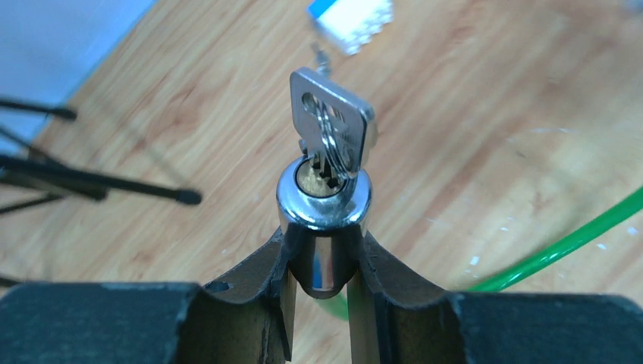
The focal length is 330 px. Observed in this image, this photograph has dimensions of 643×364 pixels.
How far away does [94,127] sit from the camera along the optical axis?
41.1cm

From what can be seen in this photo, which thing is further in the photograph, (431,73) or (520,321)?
(431,73)

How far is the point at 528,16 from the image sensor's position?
321 mm

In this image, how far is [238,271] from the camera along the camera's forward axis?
0.285 feet

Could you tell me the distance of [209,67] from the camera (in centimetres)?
39.1

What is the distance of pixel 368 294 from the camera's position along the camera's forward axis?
7.8 cm

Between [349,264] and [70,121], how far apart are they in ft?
1.583

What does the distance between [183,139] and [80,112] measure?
6.45 inches

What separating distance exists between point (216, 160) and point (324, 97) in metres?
0.321

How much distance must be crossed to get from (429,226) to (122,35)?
0.460 metres

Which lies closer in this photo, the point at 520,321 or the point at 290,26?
the point at 520,321

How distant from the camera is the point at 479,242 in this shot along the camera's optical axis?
290 millimetres

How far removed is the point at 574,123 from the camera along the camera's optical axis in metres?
0.292

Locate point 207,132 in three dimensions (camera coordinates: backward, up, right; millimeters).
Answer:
(-374, 60, -137)

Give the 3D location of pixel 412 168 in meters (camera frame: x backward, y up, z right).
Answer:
(-0.316, 0.016, 0.082)

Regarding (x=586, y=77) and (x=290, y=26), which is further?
(x=290, y=26)

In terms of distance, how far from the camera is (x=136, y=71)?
414 mm

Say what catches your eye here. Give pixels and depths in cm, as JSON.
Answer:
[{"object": "silver key", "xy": [331, 125], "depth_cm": 7.2}]
